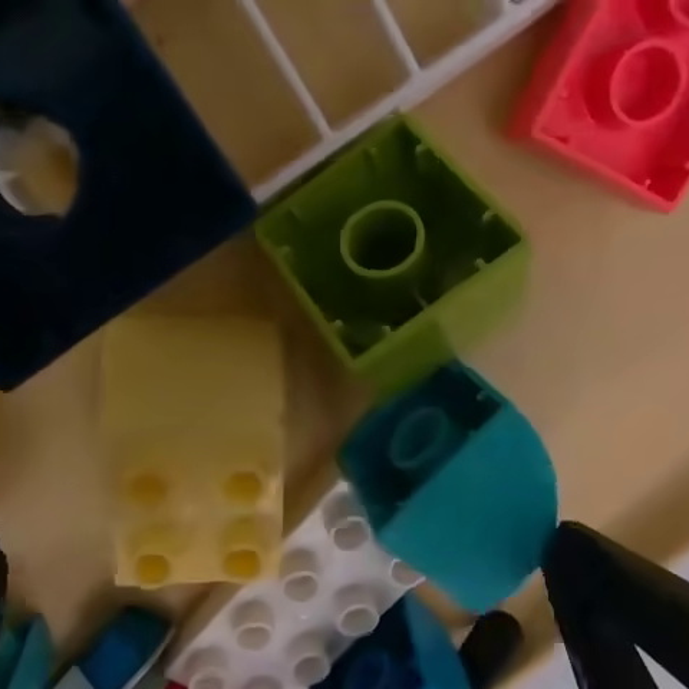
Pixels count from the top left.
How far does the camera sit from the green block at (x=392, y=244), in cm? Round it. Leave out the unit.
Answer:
9
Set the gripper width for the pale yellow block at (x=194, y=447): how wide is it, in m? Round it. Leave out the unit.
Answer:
0.03
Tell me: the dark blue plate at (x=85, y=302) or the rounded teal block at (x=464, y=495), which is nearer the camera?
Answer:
dark blue plate
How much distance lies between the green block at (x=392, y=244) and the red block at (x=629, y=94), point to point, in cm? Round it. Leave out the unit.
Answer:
5
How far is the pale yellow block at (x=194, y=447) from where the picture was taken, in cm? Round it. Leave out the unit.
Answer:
10
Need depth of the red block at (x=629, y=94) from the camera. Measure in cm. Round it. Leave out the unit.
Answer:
9
